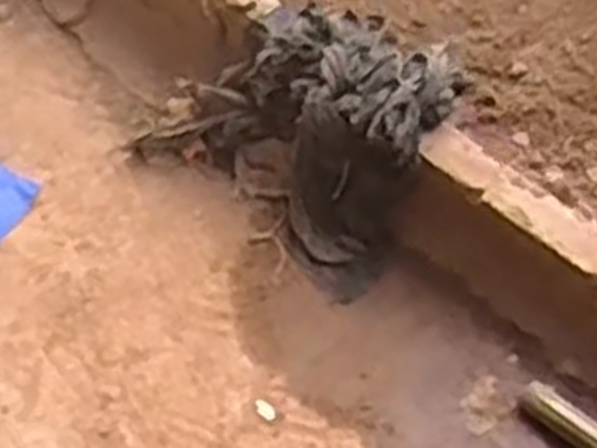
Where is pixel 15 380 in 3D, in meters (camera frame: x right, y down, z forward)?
(-0.275, 0.152, 1.151)

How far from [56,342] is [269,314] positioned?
0.217m

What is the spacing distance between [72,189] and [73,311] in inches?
6.97

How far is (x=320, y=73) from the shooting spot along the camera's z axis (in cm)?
125.2

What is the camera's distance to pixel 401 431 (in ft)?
3.730

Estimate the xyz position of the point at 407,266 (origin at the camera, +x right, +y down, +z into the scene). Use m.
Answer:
(0.115, 0.046, 1.266)

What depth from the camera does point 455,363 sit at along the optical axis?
1201 mm

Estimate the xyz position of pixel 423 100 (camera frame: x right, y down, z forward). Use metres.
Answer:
(0.129, -0.127, 1.240)

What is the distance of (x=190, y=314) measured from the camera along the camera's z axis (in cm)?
121.9

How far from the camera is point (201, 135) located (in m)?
1.362

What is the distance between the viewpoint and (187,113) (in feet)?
4.485

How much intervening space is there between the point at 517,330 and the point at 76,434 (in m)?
0.453

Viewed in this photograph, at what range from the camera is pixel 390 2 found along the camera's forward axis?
1959 millimetres

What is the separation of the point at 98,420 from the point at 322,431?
0.212 meters

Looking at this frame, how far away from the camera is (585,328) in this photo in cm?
116.7

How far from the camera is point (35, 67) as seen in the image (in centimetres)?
147.8
